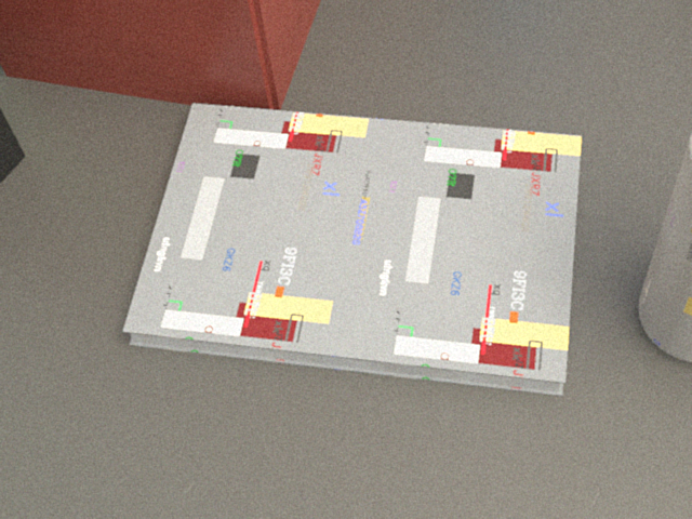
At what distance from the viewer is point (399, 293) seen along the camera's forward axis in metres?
0.523

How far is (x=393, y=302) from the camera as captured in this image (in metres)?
0.521

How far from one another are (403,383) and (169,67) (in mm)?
218

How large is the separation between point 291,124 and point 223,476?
0.194 metres

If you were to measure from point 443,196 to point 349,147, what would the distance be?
0.192 ft

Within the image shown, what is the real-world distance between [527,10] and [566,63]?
4.6 centimetres

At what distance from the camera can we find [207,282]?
1.753 feet

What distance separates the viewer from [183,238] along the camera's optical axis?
0.549 metres

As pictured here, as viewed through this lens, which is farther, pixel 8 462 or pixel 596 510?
pixel 8 462

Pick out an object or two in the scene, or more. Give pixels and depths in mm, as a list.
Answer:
- book [366,248]: 538 mm

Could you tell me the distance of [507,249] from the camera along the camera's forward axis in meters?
0.532

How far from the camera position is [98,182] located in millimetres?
591

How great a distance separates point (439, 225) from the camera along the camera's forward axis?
1.780 ft

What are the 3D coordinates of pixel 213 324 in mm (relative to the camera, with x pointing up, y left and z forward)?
(-31, 63, 521)

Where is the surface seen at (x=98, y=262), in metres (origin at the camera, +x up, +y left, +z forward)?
(-0.001, 0.128, 0.563)

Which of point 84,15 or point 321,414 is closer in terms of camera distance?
point 321,414

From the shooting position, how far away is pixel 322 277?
53.1cm

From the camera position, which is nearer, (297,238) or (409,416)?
(409,416)
